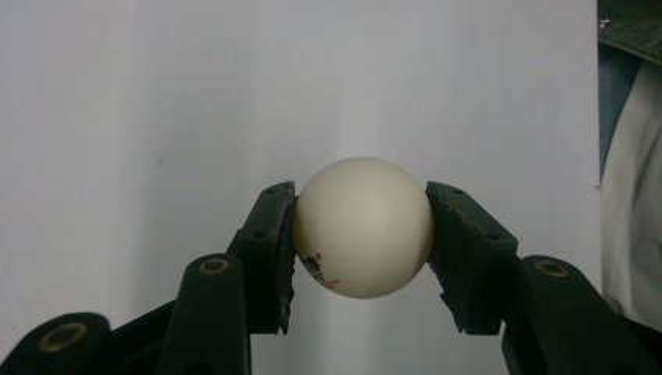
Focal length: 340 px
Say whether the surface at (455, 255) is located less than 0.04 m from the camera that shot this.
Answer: No
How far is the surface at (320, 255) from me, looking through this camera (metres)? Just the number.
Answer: 0.075
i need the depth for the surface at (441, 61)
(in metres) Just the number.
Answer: 0.203
